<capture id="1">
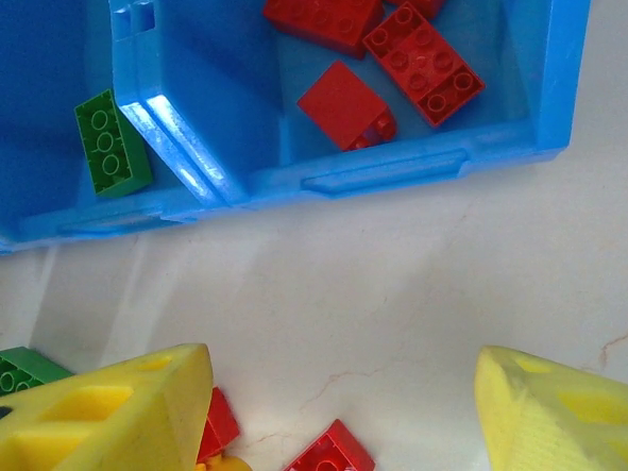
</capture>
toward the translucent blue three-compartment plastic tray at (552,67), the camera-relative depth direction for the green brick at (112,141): closer
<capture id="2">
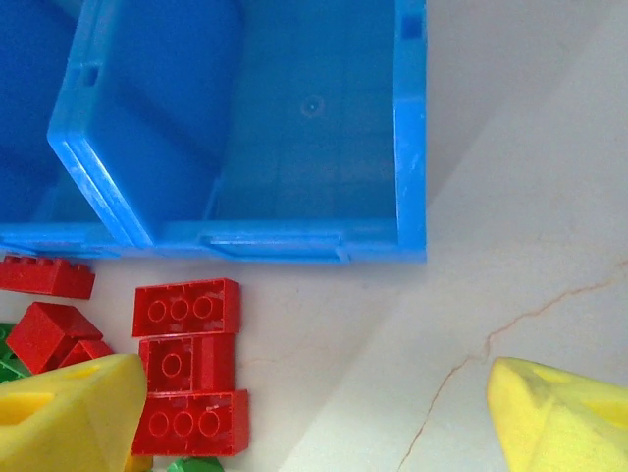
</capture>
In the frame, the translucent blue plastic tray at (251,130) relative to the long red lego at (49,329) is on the right.
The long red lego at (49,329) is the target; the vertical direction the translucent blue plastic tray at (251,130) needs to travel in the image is down.
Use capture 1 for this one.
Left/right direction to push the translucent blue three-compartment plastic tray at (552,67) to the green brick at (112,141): left.
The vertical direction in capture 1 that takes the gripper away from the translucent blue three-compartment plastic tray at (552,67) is down.
